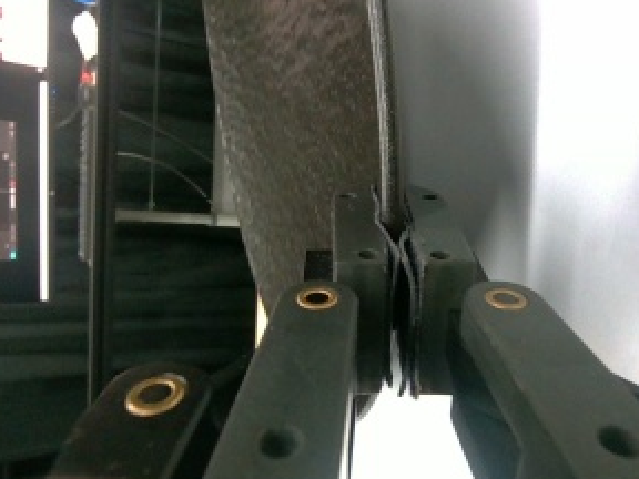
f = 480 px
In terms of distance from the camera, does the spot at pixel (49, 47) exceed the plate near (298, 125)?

yes

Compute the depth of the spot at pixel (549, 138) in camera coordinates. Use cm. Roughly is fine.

~12 centimeters

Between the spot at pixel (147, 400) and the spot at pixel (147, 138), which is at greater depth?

the spot at pixel (147, 138)

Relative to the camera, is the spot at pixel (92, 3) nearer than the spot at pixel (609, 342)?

no

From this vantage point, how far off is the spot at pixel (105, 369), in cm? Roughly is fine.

~93 centimeters

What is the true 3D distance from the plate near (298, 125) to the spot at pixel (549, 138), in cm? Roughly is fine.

~10 centimeters

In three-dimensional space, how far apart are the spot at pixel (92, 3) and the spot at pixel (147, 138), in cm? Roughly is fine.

~48 centimeters

